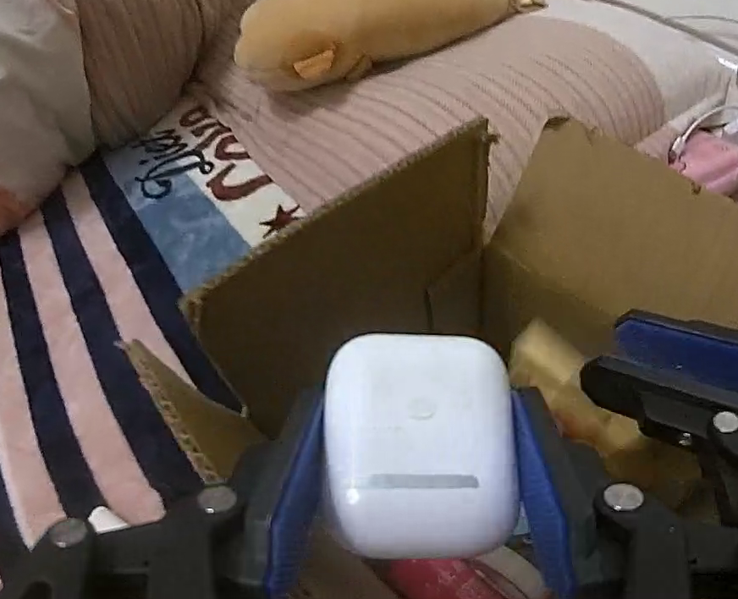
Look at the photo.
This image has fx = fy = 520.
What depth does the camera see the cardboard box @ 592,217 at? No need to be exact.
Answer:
~20 cm
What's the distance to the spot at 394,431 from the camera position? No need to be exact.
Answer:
~10 cm
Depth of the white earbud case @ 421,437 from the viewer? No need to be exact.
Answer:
~10 cm
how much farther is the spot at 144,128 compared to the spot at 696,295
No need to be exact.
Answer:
~40 cm
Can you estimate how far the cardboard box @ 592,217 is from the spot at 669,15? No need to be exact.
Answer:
~46 cm
